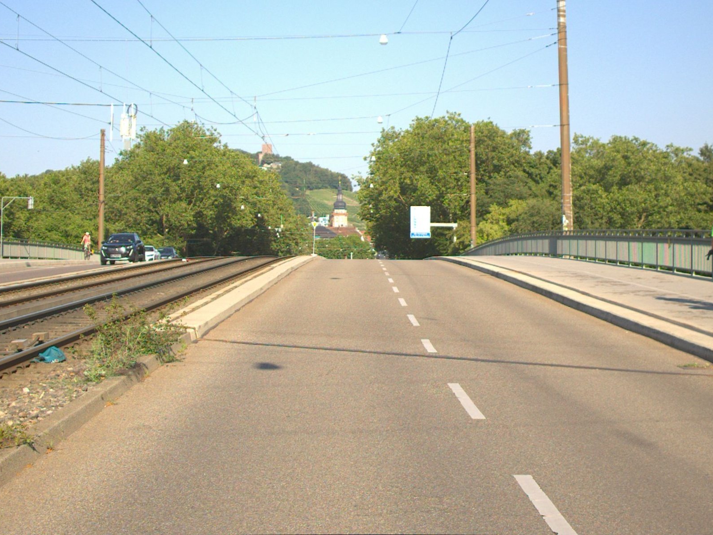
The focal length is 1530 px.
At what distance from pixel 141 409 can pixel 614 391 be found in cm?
484

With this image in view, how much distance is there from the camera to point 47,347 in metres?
19.9

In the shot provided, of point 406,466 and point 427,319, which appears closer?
point 406,466

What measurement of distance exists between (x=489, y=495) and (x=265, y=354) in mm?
10132

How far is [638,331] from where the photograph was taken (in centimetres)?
2359

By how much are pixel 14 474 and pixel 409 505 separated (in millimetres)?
2462

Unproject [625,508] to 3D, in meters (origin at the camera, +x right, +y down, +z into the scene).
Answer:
(1.56, 1.38, 8.83)

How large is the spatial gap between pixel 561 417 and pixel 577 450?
1811mm

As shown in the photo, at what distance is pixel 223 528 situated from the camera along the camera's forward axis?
8.12 metres

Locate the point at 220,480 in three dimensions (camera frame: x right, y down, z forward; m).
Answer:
(-0.85, 1.33, 9.61)

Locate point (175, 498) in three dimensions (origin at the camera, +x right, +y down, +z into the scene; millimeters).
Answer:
(-1075, 1365, 9095)

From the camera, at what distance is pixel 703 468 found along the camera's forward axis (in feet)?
34.1

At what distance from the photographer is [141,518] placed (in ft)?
27.4

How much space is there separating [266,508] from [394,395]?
611cm

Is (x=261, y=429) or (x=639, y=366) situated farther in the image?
(x=639, y=366)

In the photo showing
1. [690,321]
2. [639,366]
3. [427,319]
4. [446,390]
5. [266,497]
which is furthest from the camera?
[427,319]

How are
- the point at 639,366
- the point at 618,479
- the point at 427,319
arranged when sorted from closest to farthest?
the point at 618,479 → the point at 639,366 → the point at 427,319

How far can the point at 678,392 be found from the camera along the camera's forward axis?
1518cm

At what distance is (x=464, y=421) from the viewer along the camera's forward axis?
41.8 feet

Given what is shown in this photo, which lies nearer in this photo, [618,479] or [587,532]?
[587,532]

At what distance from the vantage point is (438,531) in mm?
8141

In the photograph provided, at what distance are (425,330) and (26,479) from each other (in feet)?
47.1

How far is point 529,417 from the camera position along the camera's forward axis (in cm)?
1315
